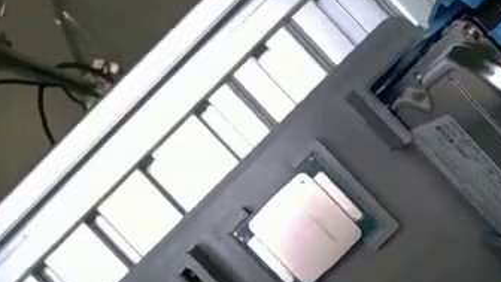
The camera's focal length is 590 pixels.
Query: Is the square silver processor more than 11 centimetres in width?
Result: No
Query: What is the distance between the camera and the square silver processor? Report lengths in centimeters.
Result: 27.3 centimetres
